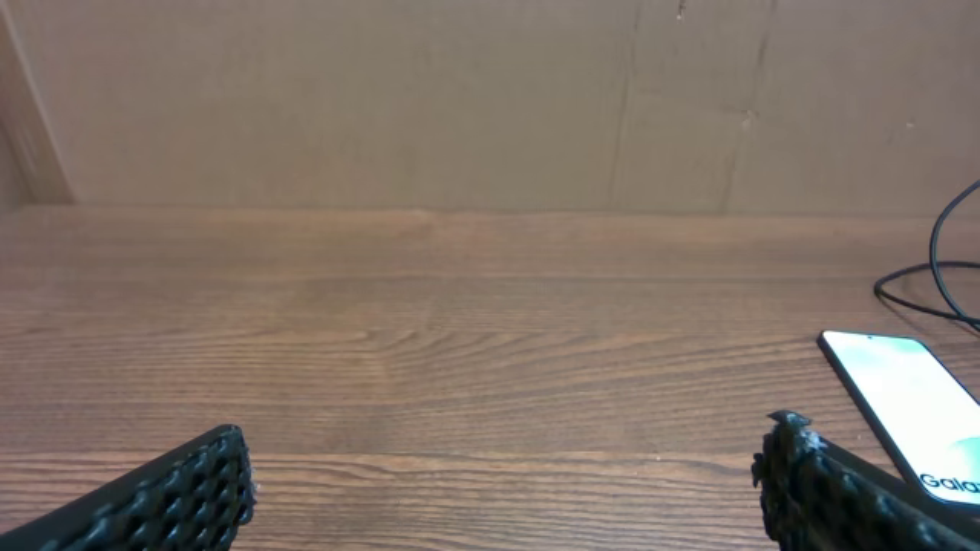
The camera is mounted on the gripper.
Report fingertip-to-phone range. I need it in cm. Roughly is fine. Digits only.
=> 37
